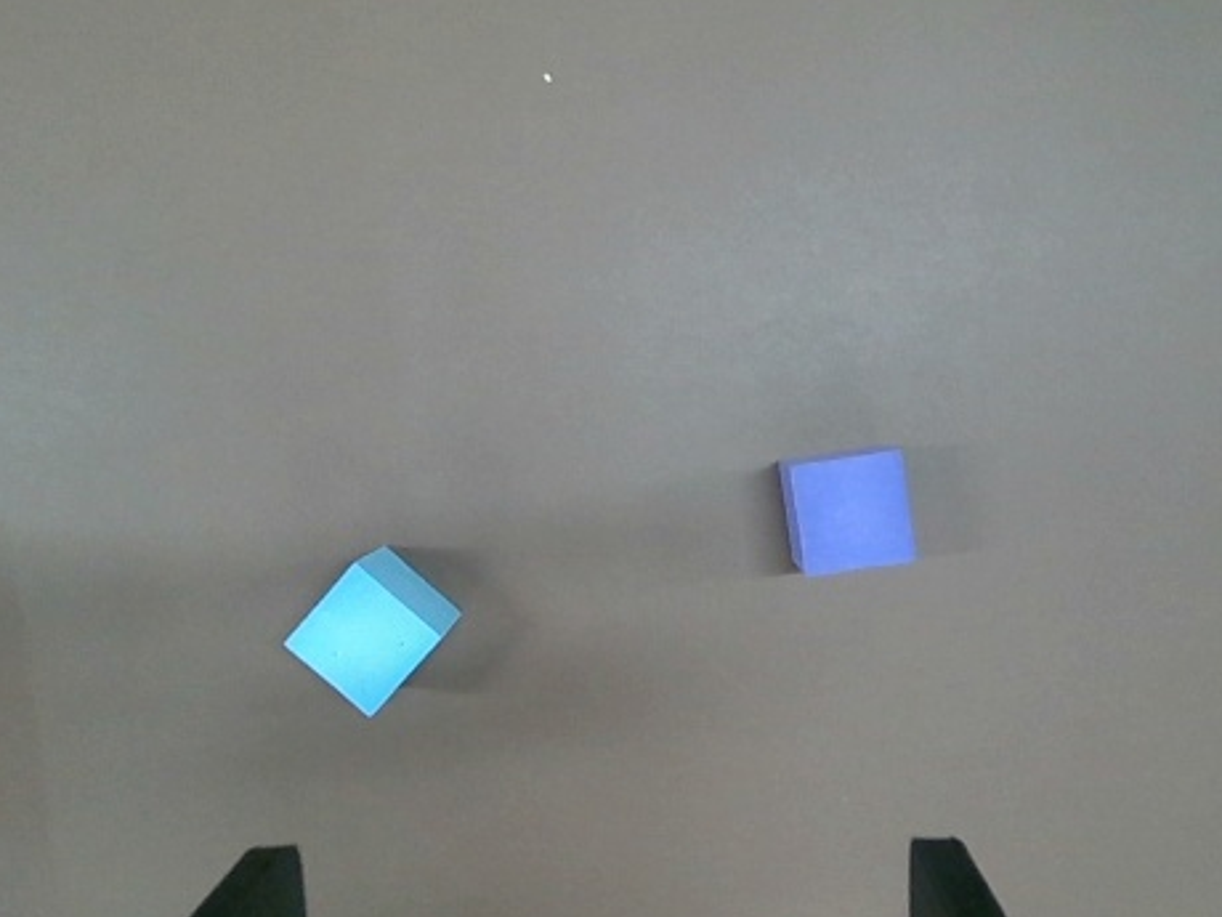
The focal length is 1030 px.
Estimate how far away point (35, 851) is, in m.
0.611
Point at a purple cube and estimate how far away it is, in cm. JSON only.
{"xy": [848, 501], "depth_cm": 53.4}
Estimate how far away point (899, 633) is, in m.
0.606
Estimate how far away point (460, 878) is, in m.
0.616
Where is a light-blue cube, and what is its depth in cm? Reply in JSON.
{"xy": [383, 615], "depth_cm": 54.0}
